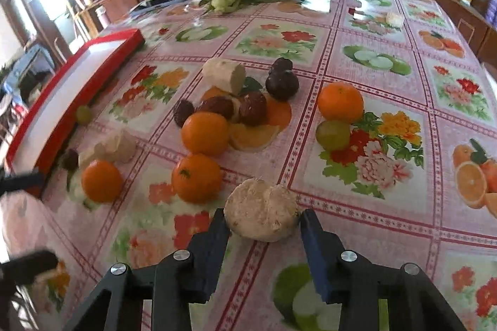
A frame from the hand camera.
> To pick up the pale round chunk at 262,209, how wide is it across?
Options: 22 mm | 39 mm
39 mm
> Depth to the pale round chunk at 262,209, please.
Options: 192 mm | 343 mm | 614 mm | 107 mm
107 mm
